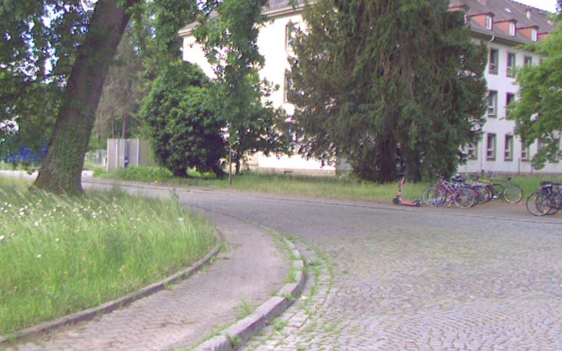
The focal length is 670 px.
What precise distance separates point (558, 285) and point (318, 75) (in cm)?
2400

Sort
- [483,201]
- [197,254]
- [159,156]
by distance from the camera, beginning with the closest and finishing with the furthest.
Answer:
[197,254], [483,201], [159,156]

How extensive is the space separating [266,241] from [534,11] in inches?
2800

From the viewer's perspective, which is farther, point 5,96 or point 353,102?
point 353,102

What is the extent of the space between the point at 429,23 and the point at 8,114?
23139 mm

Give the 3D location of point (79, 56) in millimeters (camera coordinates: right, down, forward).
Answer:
(-5319, -3056, 17057)

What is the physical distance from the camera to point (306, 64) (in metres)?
32.2

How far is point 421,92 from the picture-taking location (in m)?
31.1

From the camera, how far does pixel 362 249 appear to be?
12.2 metres

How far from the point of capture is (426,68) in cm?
3105

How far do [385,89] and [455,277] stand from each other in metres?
22.4

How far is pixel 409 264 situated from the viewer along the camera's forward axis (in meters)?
10.9

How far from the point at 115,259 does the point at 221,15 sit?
17.0 ft

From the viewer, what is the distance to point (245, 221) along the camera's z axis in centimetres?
1613

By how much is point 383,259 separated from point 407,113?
20271 mm

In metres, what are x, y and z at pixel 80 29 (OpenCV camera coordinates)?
(-5.20, -3.69, 16.74)

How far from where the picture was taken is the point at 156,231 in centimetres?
963

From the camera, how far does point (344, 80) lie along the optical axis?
32.2 metres

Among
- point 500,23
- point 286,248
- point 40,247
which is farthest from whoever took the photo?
point 500,23

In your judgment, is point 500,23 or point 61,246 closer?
point 61,246

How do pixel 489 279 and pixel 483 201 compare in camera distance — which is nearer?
pixel 489 279

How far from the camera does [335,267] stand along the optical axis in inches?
411

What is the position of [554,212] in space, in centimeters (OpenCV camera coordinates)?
(835, 108, 2308)
